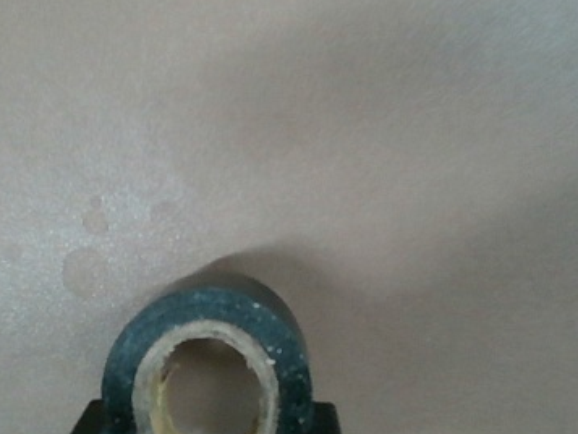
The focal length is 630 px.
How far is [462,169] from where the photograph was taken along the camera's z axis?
0.168 m

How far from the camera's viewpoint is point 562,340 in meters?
0.172

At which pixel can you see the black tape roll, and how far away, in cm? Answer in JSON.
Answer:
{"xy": [214, 308], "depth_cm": 14.3}

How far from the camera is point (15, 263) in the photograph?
0.563ft

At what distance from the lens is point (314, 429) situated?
144 mm

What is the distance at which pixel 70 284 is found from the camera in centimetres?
17.2

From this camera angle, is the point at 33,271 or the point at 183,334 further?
the point at 33,271

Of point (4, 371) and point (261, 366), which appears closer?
point (261, 366)

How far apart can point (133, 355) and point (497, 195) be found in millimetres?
101

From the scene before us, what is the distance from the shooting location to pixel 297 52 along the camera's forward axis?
0.165 m

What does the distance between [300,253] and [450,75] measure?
61mm

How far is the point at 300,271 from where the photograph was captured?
17.1 centimetres

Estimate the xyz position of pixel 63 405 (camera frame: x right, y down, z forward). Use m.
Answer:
(-0.065, 0.055, 0.176)

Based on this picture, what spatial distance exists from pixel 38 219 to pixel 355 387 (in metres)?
0.100

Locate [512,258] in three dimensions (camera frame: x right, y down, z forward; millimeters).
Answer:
(59, 11, 170)

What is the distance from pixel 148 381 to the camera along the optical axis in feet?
0.469

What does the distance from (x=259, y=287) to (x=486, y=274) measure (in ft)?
0.199
